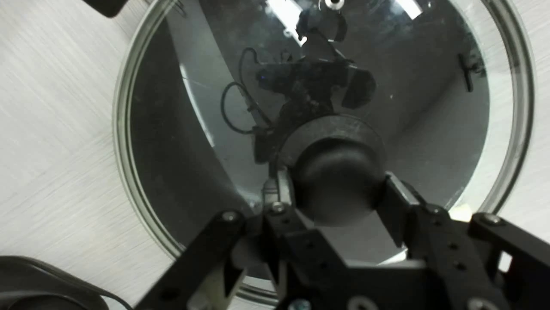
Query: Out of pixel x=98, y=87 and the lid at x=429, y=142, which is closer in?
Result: the lid at x=429, y=142
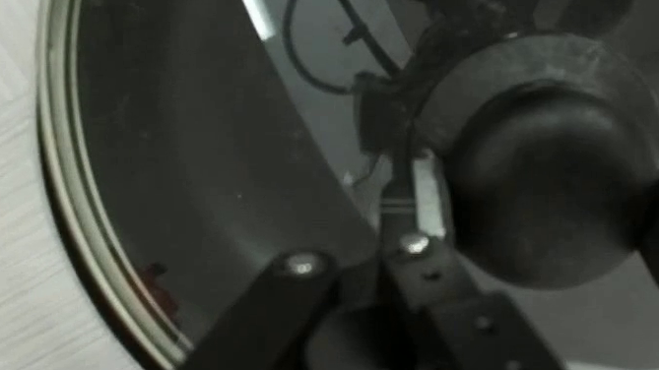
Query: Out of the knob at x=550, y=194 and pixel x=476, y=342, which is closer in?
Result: pixel x=476, y=342
